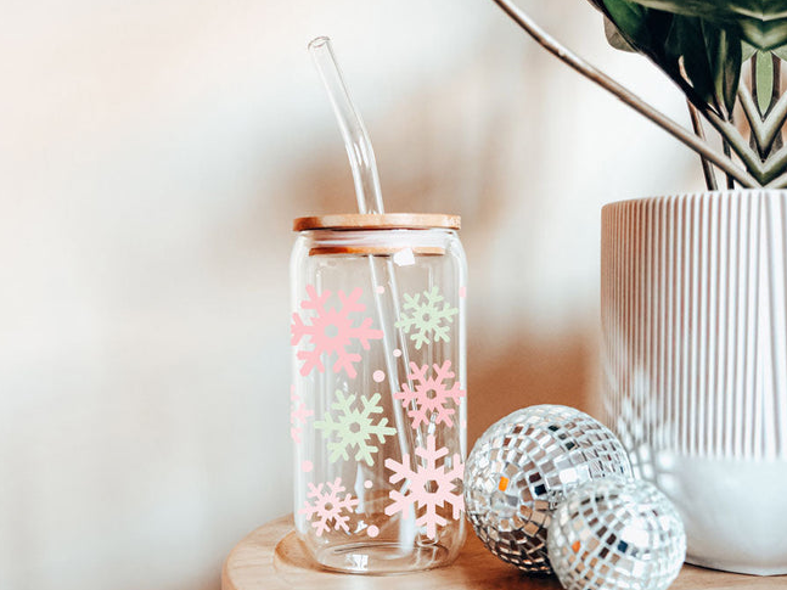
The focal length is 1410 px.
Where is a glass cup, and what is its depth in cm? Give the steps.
Location: (378, 389)
Edge pixels: (378, 214), (381, 572)
Size in pixels = sqrt((381 - 378)^2 + (572 - 214)^2) = 358 px
Actual size ≈ 14.2 cm
Depth = focal length * actual size / size in pixels = 1410 * 14.2 / 358 = 55.9 cm
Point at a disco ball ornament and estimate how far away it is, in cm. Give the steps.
Location: (533, 477)
Edge pixels: (481, 539), (586, 414)
Size in pixels = sqrt((586 - 481)^2 + (539 - 414)^2) = 163 px
Actual size ≈ 5.9 cm
Depth = focal length * actual size / size in pixels = 1410 * 5.9 / 163 = 51.0 cm
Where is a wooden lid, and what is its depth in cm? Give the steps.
Location: (376, 222)
Edge pixels: (293, 224), (460, 220)
Size in pixels = sqrt((460 - 293)^2 + (224 - 220)^2) = 167 px
Actual size ≈ 6.3 cm
Depth = focal length * actual size / size in pixels = 1410 * 6.3 / 167 = 53.2 cm
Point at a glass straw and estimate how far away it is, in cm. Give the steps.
Location: (367, 207)
Edge pixels: (324, 35), (411, 539)
Size in pixels = sqrt((411 - 324)^2 + (539 - 35)^2) = 511 px
Actual size ≈ 21.3 cm
Depth = focal length * actual size / size in pixels = 1410 * 21.3 / 511 = 58.8 cm
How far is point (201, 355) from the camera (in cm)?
71.1
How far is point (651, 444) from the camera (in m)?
0.53
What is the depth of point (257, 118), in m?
0.70
